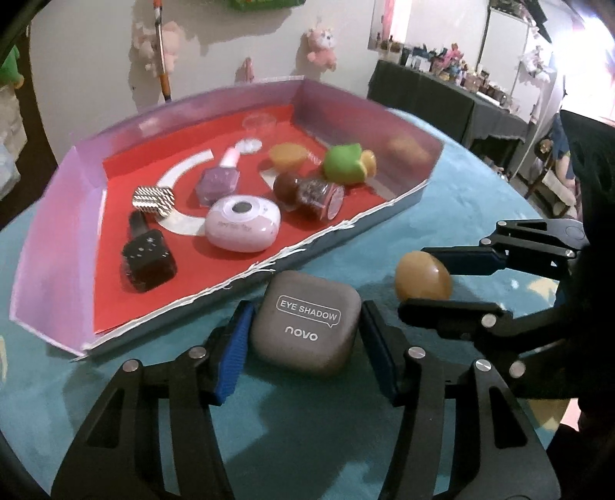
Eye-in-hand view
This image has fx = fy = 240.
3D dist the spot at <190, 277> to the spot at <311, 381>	10.0 centimeters
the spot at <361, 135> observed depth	23.8 centimeters
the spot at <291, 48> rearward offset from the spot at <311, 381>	74.1 centimeters
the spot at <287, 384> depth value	11.1 centimeters
